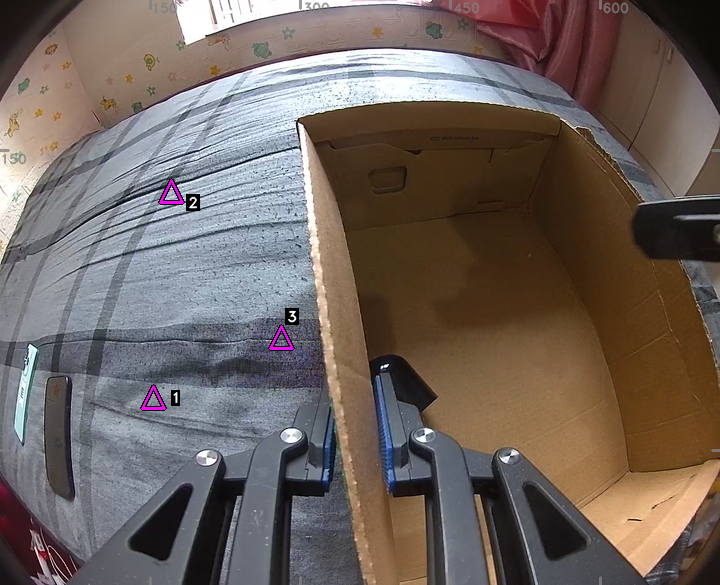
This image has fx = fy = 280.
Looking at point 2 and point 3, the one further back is point 2.
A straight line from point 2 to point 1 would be 30 centimeters long.
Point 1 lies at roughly 18 centimeters from the camera.
